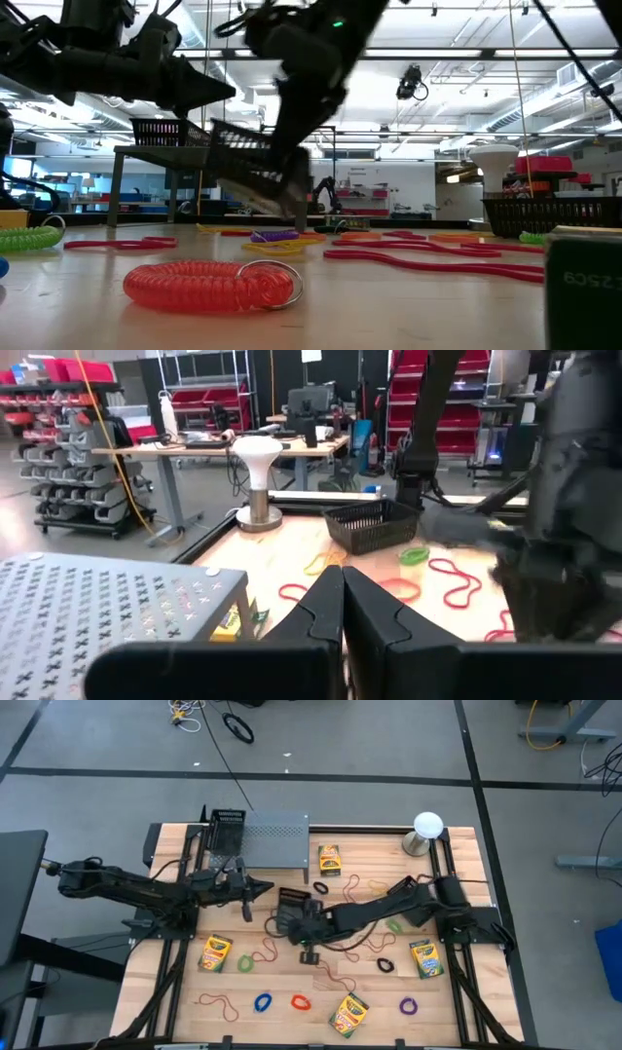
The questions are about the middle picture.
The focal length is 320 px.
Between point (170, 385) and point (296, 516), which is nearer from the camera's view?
point (296, 516)

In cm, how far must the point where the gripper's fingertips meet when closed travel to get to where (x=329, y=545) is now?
46.4

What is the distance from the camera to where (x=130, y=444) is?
2270 millimetres

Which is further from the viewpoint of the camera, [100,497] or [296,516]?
[100,497]

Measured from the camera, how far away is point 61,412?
229.0cm

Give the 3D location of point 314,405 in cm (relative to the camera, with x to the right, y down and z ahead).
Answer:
(0.7, -96.1, 247.7)

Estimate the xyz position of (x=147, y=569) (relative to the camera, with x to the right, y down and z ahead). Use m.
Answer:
(-0.130, 0.033, 0.244)

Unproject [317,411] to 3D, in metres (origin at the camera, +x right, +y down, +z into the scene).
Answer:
(0.029, -0.888, 2.404)

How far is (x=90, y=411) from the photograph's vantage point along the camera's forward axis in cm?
224.9

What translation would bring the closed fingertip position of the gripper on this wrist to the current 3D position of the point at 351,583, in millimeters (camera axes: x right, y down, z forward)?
(1, -3, -20)

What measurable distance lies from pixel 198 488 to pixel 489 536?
3.787 m

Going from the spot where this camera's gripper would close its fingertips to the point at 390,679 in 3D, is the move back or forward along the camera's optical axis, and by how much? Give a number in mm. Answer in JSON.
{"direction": "back", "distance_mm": 51}

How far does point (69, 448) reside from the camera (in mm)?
2358

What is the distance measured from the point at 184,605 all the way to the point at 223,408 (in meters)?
2.672

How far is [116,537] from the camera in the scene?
268.0cm

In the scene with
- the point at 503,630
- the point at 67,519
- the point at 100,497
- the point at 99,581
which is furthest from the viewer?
the point at 67,519

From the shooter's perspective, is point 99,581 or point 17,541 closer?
point 99,581

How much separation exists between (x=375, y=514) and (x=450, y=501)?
20.2cm

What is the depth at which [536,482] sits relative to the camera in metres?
0.192

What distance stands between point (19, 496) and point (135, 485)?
6.522ft

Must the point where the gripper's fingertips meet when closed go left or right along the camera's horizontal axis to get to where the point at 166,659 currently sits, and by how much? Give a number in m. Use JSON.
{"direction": "left", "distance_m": 0.026}

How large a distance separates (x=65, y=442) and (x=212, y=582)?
9.346ft

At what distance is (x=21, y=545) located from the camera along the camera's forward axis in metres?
2.589

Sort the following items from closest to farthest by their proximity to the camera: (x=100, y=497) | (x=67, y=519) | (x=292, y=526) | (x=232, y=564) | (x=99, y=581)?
(x=99, y=581) < (x=232, y=564) < (x=292, y=526) < (x=100, y=497) < (x=67, y=519)

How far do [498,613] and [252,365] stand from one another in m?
4.335

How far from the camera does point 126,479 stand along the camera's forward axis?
8.247 ft

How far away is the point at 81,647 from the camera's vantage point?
170 mm
